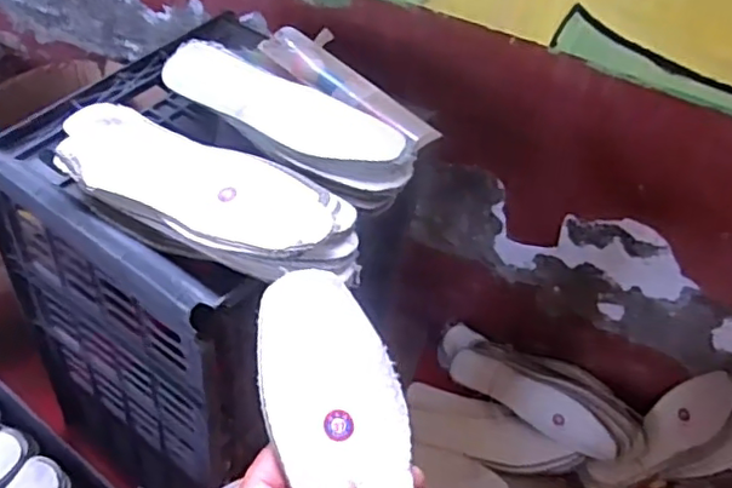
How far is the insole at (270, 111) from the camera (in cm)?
59.9
